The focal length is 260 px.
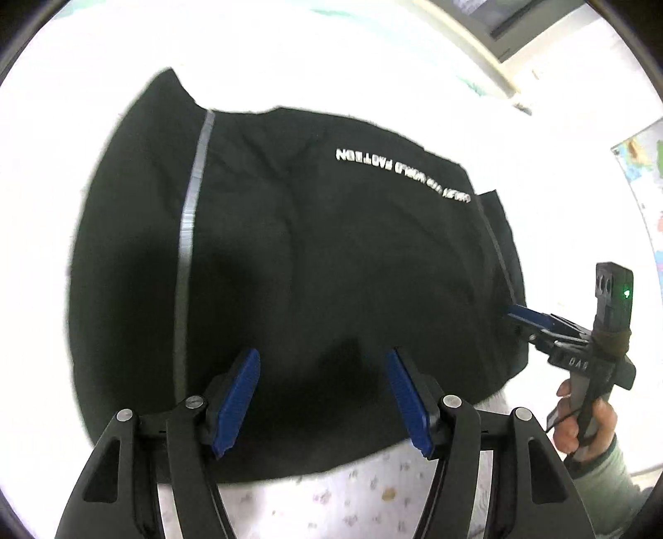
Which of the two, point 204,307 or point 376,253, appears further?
point 376,253

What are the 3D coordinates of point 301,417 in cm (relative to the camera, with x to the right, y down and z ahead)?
(-1.7, 8.8, 15.0)

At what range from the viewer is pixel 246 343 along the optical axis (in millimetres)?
148

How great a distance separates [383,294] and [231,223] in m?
0.122

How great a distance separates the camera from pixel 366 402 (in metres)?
0.167

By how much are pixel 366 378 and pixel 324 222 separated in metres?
0.117

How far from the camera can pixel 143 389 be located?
0.107m

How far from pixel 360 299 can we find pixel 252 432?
0.119m

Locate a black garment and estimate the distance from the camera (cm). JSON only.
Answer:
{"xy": [315, 257], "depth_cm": 17.8}

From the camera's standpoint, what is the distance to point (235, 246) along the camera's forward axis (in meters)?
0.157

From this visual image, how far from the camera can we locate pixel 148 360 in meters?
0.113

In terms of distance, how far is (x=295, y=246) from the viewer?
0.175 m

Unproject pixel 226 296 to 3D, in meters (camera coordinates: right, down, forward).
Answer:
(-0.062, 0.009, 0.149)

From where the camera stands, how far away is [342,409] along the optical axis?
0.161 meters

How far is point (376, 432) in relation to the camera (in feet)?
0.546

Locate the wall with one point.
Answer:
[587,200]

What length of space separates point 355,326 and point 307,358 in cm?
4.1
